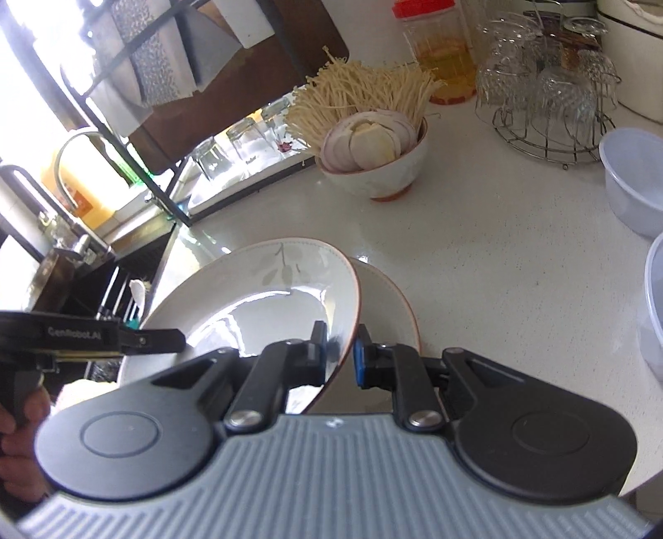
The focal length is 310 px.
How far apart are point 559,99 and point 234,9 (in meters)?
0.35

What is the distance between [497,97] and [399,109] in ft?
0.34

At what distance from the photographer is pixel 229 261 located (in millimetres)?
212

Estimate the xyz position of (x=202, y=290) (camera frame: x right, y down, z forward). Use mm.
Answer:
(-100, 25, 211)

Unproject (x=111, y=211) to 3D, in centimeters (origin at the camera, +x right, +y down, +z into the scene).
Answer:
(-60.3, -12.0, 65.4)

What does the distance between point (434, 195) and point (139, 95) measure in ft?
1.30

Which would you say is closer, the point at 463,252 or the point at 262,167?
the point at 463,252

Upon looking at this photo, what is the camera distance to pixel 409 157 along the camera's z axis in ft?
0.81

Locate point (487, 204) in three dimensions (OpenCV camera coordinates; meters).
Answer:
(0.141, -0.049, 0.261)

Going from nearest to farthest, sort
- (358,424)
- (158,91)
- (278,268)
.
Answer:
1. (358,424)
2. (278,268)
3. (158,91)

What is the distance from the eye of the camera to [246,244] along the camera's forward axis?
37.2cm

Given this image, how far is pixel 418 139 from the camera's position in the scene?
0.871 feet

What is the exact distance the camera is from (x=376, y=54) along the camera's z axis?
16.70 inches

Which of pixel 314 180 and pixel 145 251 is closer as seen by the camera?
pixel 314 180

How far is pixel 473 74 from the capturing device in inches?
14.28

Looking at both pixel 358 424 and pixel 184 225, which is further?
pixel 184 225

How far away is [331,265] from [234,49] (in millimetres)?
318

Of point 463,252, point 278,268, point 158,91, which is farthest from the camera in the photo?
point 158,91

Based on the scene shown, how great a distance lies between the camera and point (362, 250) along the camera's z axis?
0.29m

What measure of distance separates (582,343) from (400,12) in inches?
17.09

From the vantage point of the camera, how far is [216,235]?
16.54 inches

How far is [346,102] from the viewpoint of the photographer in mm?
278

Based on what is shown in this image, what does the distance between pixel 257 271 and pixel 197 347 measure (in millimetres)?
70
